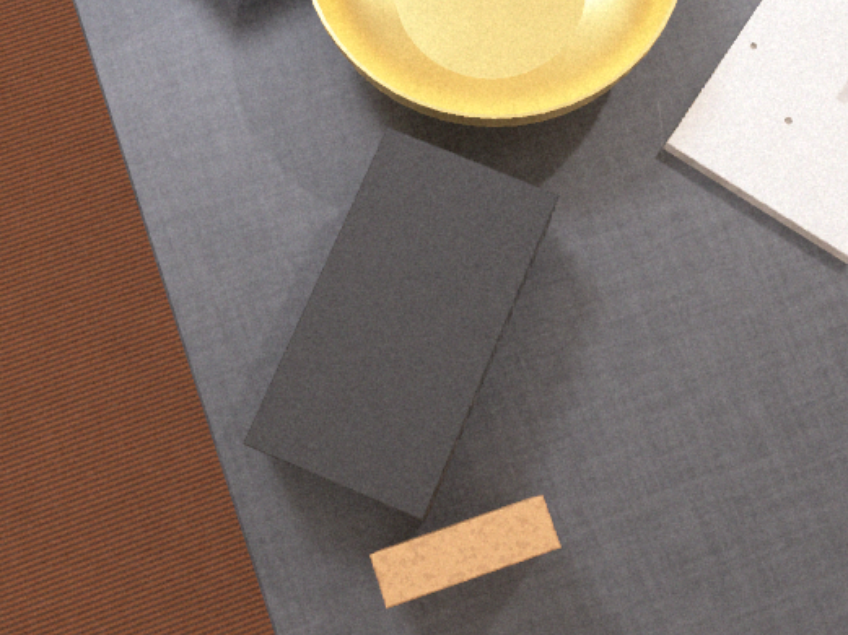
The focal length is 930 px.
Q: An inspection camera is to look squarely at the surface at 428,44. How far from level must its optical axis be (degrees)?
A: about 89°
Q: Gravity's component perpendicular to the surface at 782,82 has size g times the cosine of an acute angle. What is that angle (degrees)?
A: about 0°
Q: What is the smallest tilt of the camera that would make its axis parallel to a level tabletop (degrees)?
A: about 78°
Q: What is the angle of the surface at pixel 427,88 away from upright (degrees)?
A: about 56°
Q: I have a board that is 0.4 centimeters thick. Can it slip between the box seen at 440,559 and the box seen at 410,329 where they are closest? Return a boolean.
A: true
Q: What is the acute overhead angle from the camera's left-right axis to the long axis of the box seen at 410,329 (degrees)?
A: about 67°
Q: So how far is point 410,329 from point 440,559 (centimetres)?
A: about 11.0 centimeters
